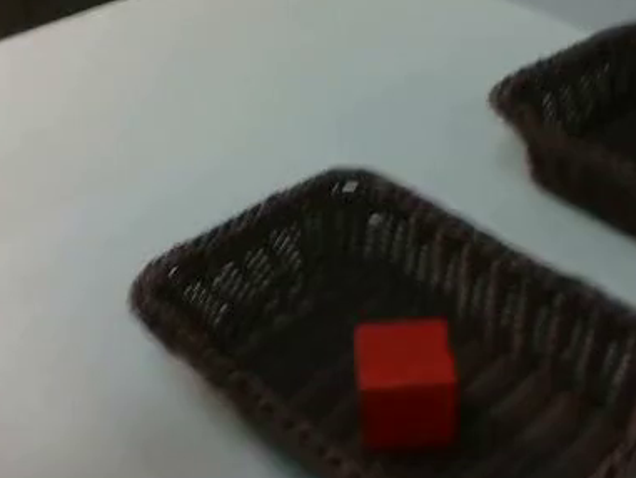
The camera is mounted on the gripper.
### Q: distance between pixel column 201, row 84 and pixel column 516, row 336 in m? Return JSON.
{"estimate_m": 0.438}

### Compute the depth difference, pixel column 246, row 87 minus pixel column 516, row 336. [m] Return JSON.
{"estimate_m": 0.317}

### is pixel column 55, row 310 closer than 0.5 m to the camera
Return JSON.
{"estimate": false}

